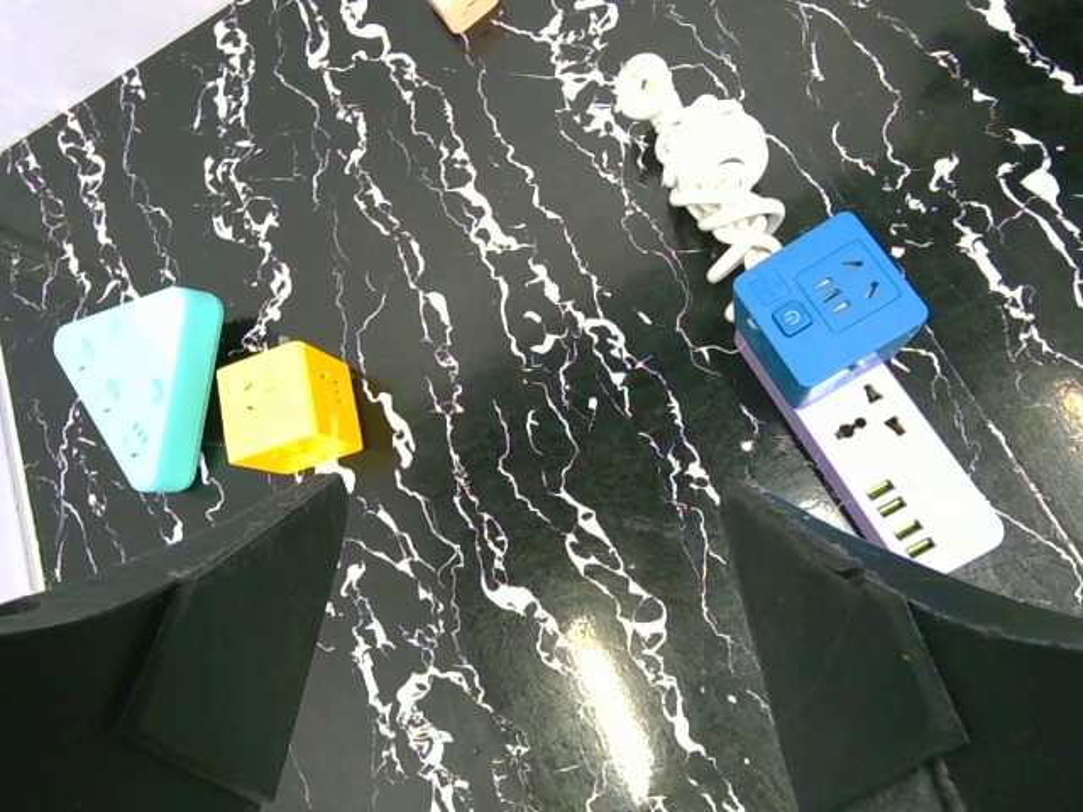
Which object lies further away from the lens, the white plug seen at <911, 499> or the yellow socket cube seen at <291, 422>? The yellow socket cube is more distant.
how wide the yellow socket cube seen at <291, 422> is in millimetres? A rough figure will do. Around 77 mm, I'd say.
